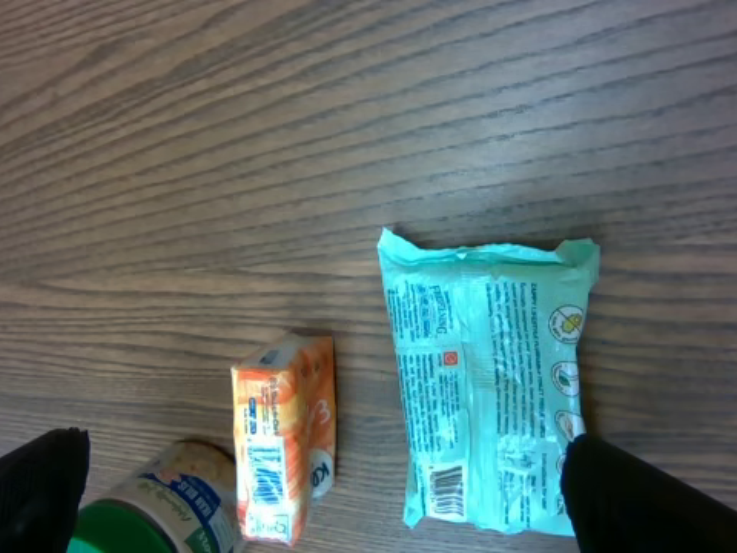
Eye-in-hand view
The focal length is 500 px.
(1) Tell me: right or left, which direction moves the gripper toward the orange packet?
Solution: left
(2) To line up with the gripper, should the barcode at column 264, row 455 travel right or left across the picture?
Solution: right
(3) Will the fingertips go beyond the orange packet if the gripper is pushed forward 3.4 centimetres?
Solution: nope
